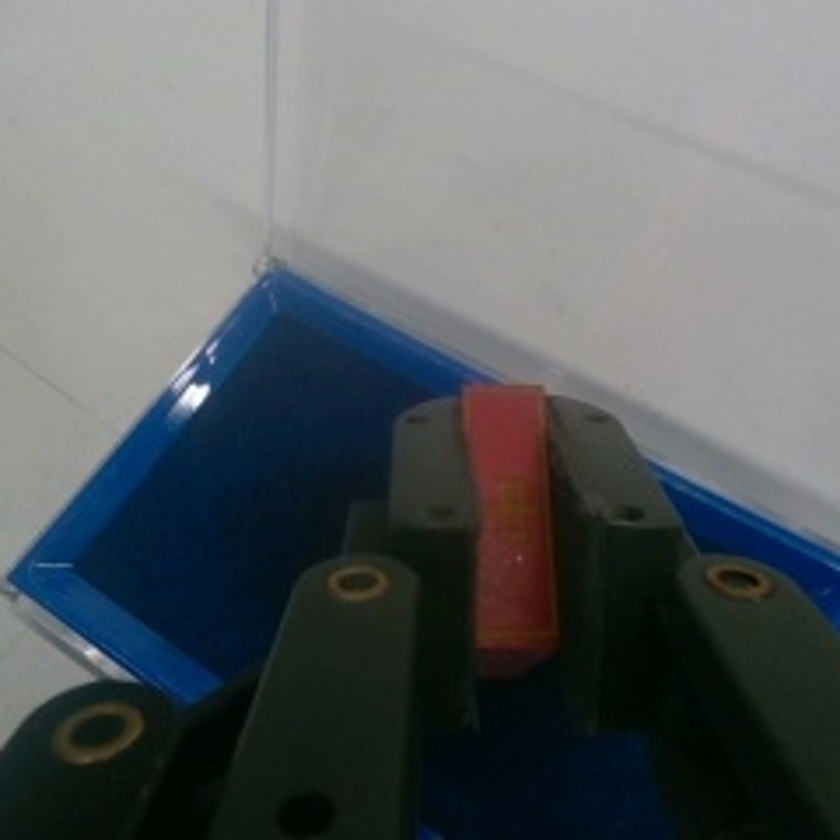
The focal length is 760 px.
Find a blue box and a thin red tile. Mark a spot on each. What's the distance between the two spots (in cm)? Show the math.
Blue box: at (218, 474), depth ≈ 14.8 cm
Thin red tile: at (509, 526), depth ≈ 9.3 cm
Offset across the image ≈ 5.1 cm
Depth offset = 14.8 - 9.3 = 5.5 cm
Straight-line distance = sqrt(offset across the image^2 + depth offset^2) = sqrt(5.1^2 + 5.5^2) = 7.5 cm
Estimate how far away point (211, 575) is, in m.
0.14
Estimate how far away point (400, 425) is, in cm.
10.0
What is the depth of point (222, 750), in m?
0.06
